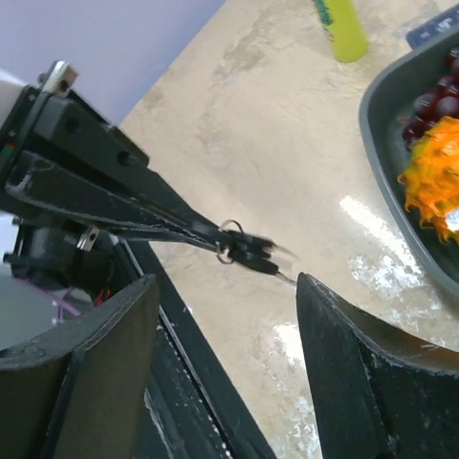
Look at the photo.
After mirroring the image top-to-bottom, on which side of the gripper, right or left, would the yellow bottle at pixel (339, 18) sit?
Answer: right
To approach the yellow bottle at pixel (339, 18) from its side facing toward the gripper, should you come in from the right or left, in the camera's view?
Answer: left
